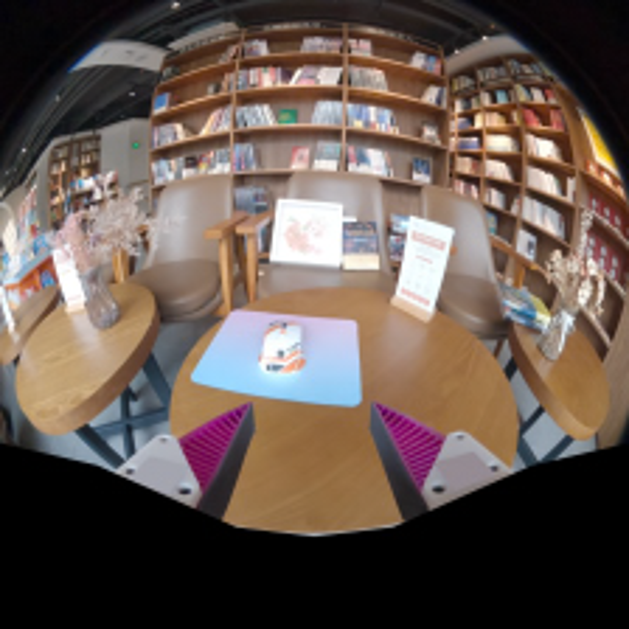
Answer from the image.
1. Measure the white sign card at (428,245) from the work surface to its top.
19.7 centimeters
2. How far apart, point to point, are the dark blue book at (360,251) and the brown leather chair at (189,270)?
71.7 centimeters
